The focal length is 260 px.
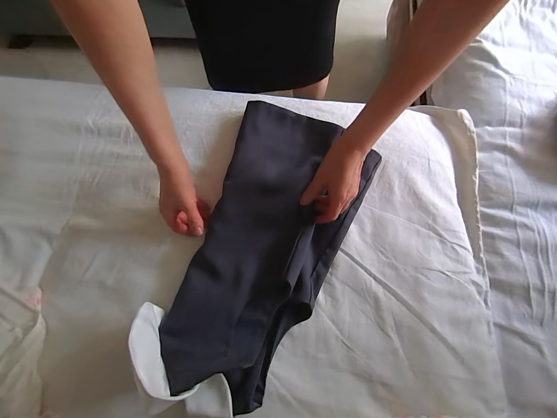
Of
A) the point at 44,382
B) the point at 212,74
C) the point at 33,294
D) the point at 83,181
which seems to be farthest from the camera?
the point at 212,74

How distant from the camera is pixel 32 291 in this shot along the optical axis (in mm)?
439

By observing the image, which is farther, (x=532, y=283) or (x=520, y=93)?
(x=520, y=93)

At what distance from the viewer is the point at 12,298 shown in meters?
0.43

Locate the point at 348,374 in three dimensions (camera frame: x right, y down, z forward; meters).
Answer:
(0.102, 0.244, 0.385)

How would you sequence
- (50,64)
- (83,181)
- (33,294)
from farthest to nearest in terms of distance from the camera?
(50,64) → (83,181) → (33,294)

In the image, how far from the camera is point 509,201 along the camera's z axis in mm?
483

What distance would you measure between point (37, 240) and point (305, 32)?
2.112ft

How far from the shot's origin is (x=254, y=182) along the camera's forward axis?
0.45 meters

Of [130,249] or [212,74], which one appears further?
[212,74]

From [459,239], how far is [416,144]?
190 mm

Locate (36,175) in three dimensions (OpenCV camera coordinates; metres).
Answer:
(-0.476, -0.065, 0.502)

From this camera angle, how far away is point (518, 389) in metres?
0.39

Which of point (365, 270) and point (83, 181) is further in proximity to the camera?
point (83, 181)

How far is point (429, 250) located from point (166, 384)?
1.426 feet

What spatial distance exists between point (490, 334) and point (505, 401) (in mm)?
90

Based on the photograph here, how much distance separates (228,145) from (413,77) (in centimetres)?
32.1

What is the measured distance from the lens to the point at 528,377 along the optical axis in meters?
0.40

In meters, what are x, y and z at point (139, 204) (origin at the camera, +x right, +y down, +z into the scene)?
(-0.260, -0.008, 0.482)

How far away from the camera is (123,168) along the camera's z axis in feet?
1.65

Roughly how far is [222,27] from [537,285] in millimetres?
712

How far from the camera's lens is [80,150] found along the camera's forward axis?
20.66 inches

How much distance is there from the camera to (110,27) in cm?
27.7
